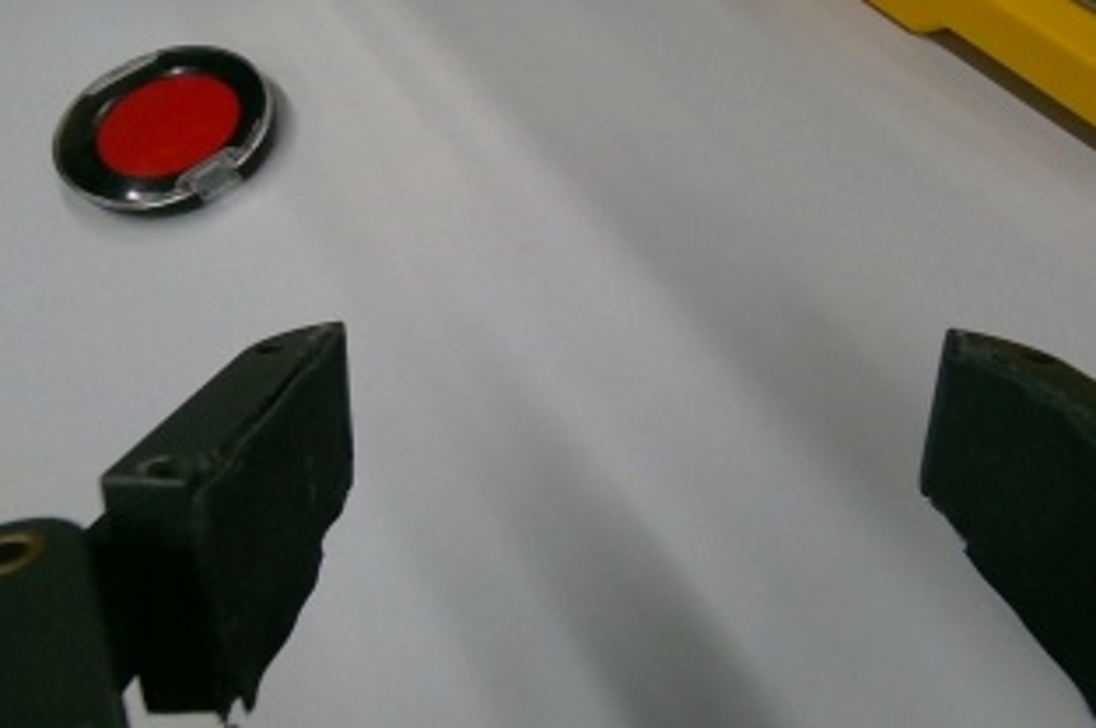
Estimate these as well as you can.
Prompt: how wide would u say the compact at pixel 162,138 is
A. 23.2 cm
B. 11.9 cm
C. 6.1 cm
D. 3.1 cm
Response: C

